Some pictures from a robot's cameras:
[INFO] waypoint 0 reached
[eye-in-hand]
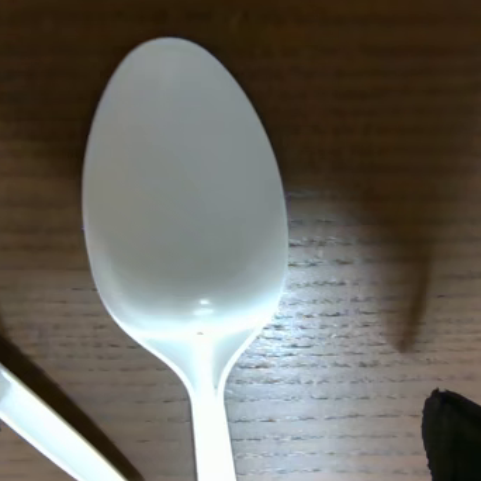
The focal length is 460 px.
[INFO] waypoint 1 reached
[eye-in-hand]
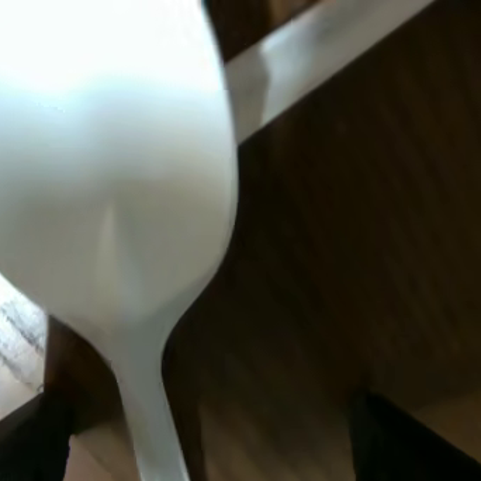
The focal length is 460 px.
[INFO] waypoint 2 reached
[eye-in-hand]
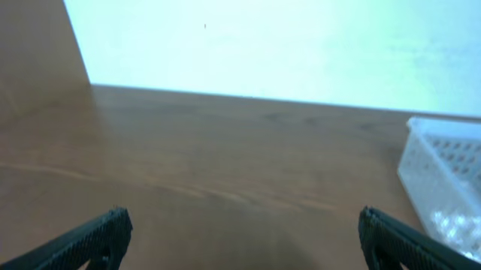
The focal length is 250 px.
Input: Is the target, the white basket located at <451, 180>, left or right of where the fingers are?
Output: right
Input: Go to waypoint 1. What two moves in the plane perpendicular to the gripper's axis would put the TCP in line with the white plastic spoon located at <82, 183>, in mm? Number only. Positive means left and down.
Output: +15, -54
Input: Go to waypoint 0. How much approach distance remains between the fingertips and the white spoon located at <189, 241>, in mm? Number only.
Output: 8
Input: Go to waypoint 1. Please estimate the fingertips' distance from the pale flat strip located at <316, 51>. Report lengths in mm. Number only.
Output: 72
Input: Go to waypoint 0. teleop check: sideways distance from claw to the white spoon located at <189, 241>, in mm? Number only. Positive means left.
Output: +2
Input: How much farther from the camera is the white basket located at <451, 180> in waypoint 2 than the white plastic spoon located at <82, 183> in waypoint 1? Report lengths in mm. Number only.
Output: 182
